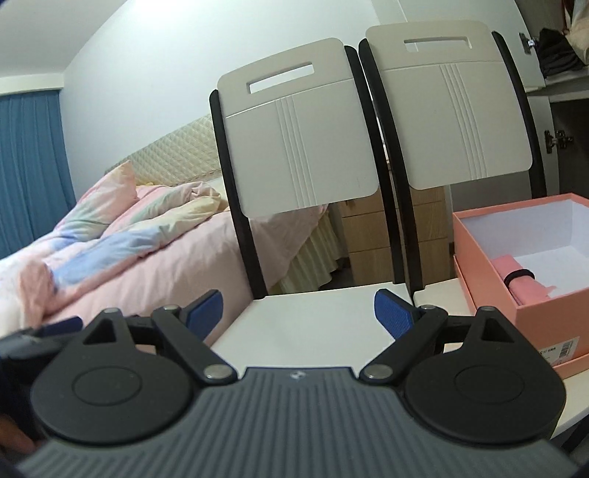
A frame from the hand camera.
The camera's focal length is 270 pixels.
The depth of point [324, 49] is 0.466 meters.
From where the picture was taken, point [235, 195] is about 0.578 meters away.
The scene depth at point [296, 110] is 0.508 meters.
Looking through the camera, point [390, 58] is about 0.417 meters away.
